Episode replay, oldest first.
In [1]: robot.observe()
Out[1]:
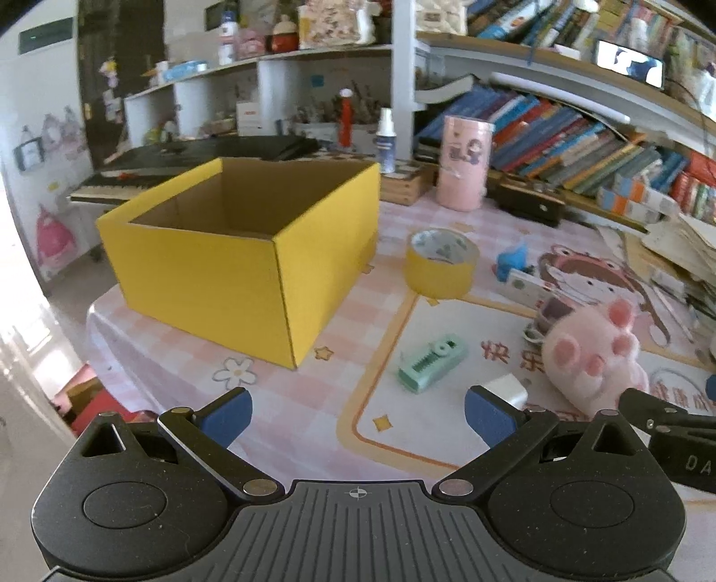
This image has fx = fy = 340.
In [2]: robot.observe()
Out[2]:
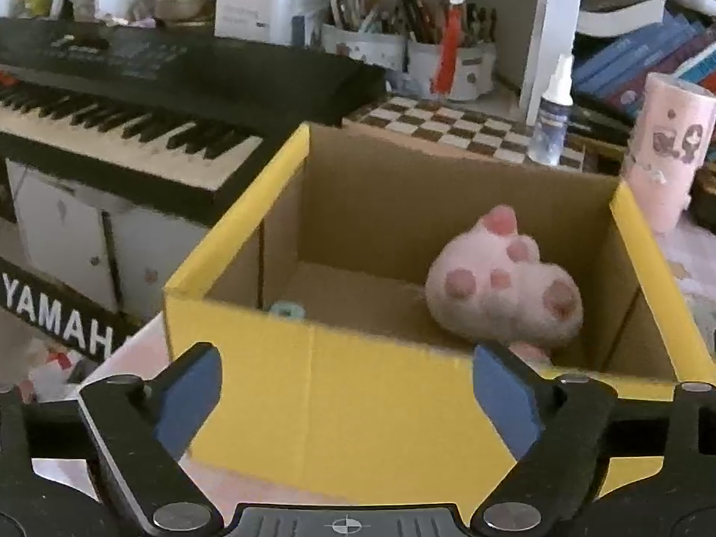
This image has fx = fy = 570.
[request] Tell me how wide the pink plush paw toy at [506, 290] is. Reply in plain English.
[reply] A grasp on the pink plush paw toy at [506, 290] requires a jaw opening of about 9.9 cm.
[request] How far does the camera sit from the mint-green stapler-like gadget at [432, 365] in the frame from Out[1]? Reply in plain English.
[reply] The camera is separated from the mint-green stapler-like gadget at [432, 365] in the frame from Out[1] by 25.4 cm.
